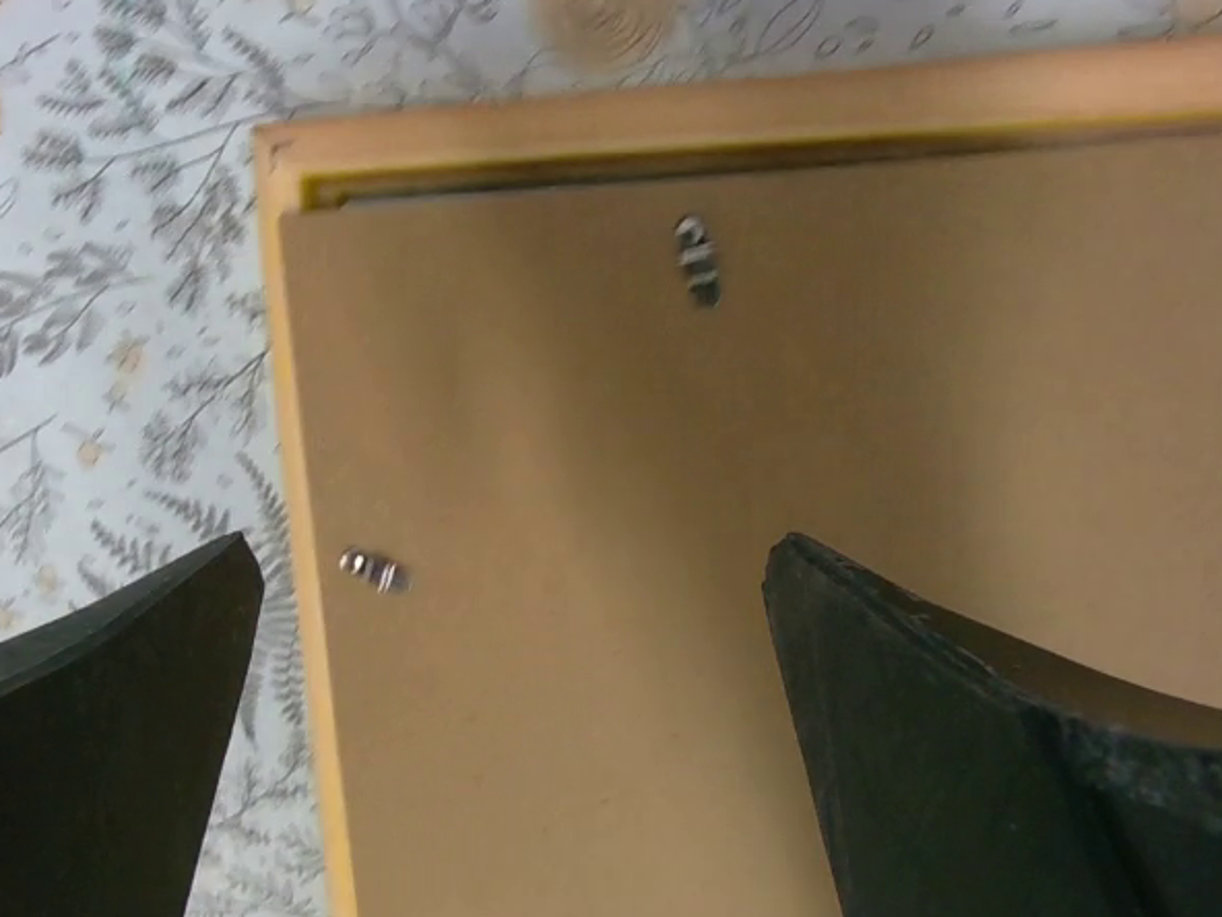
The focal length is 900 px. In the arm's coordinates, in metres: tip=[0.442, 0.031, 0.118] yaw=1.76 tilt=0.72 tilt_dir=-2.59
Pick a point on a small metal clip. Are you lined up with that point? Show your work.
Small metal clip: at (374, 568)
Where the gripper would land if it went straight down: (626, 433)
Gap right in the picture ≈ -0.076 m
Gap up in the picture ≈ -0.045 m
Picture right, in the arm's axes = (cos(yaw), sin(yaw)) = (cos(1.76), sin(1.76)) = (-0.188, 0.982)
Picture up, in the arm's axes = (-sin(yaw), cos(yaw)) = (-0.982, -0.188)
Move = gap right · picture right + gap up · picture up = -0.076 · (-0.188, 0.982) + (-0.045) · (-0.982, -0.188) = (0.058, -0.066) m
Target = tip + move = (0.442, 0.031) + (0.058, -0.066) = (0.500, -0.035) m
Length of the move = √(0.058² + (-0.066)²) = 0.088 m
Lined up (within 0.02 m)? 0.088 ≥ 0.02, so no
